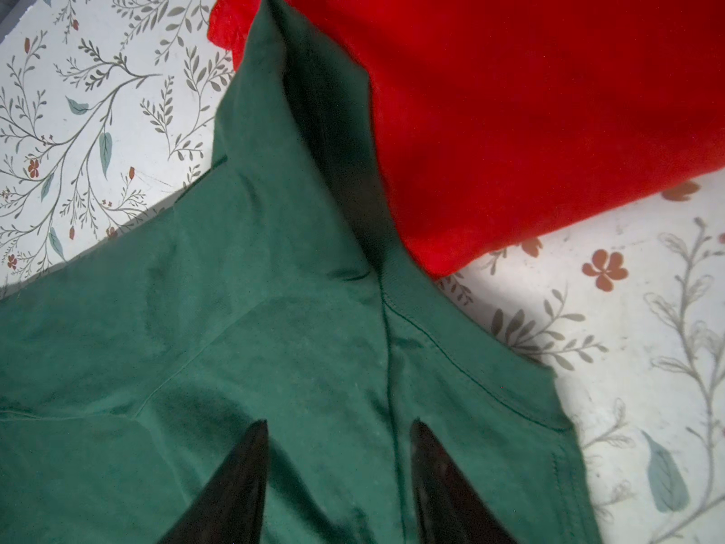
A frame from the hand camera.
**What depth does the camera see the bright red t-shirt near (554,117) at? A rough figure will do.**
11 cm.

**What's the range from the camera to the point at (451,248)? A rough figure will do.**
13 cm.

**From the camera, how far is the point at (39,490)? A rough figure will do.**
28 cm.

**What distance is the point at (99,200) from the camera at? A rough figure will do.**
22 cm.

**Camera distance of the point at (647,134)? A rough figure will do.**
11 cm.

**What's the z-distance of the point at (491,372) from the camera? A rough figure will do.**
15 cm.

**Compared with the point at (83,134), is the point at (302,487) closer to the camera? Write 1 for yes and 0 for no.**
1

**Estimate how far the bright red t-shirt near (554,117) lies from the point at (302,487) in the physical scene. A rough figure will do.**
22 cm.

